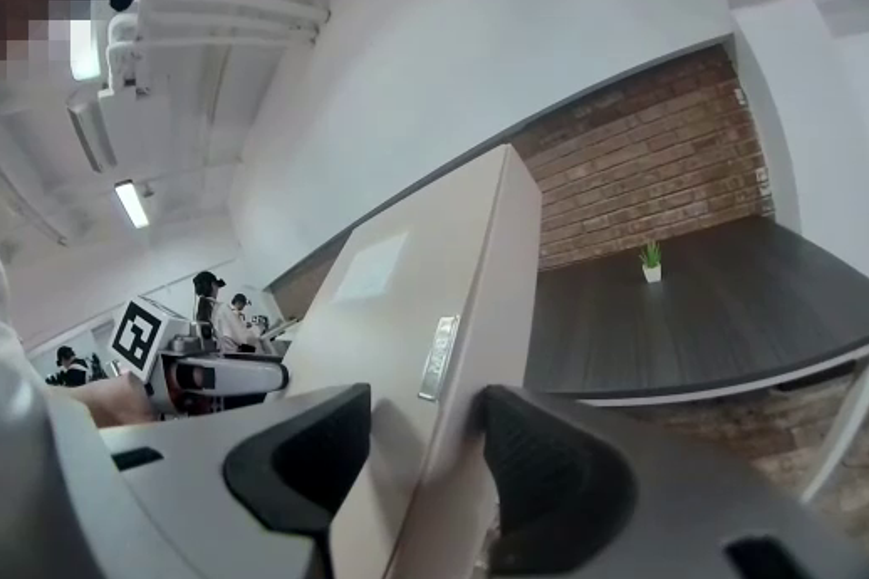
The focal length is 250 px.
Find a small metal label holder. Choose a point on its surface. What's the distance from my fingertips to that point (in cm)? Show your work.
Where the fingertips would meet: pixel (408, 385), depth: about 10.7 cm
Small metal label holder: pixel (438, 354), depth: about 9.9 cm
Ahead = object depth - fingertip depth = 9.9 - 10.7 = -0.8 cm
Right of the fingertips: about 1.3 cm
Down from the fingertips: about -1.7 cm
Total distance = sqrt(ahead^2 + right^2 + down^2) = sqrt((-0.8)^2 + 1.3^2 + (-1.7)^2) = 2.3 cm
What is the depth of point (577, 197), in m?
0.992
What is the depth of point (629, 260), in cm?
81.8
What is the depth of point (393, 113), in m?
1.251
